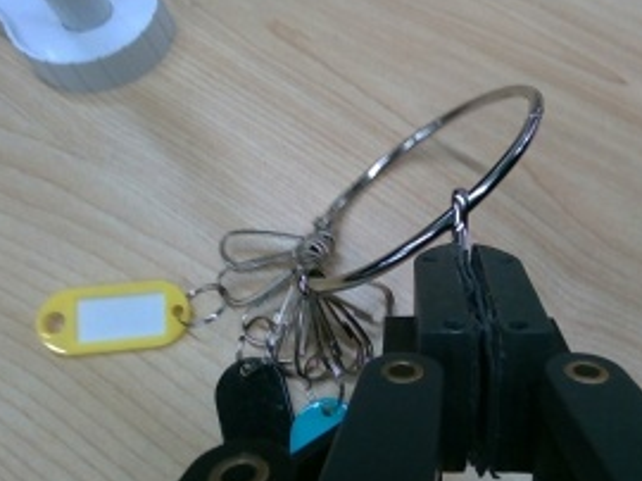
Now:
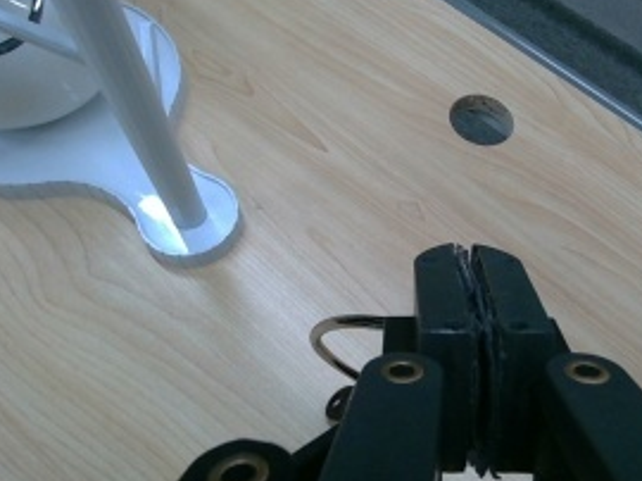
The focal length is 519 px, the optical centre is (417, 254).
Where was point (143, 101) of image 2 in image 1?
out of view
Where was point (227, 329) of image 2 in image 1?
[159, 165]
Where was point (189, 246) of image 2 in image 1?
[86, 51]
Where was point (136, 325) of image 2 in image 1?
[24, 173]
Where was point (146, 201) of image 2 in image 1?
[20, 1]
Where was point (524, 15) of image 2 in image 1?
out of view
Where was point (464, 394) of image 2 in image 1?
on the gripper
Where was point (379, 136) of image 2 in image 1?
out of view
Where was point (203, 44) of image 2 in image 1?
out of view
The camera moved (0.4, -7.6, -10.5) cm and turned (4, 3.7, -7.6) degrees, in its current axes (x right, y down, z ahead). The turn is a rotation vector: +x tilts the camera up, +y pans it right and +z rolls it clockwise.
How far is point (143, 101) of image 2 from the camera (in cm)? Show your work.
Match in image 1: out of view, so can't triangulate
Depth by eye ≈ 21.3 cm
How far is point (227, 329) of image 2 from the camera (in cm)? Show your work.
Match in image 1: (159, 165)
Lens distortion: small
Without the rotation = (159, 165) rotated by (-4, -3.7, 7.6) degrees = (131, 163)
Disparity in y = 163 - 329 = -166 px
Pixels from centre = 163 - 254 = -91 px
Depth = (focal length · move down - pixels from centre · move ahead) / disparity = (519 · (-7.6) - (-91) · (-10.5)) / (-166) = (-3944.4 - 955.5) / (-166) = -4899.9 / (-166) = 29.5 cm
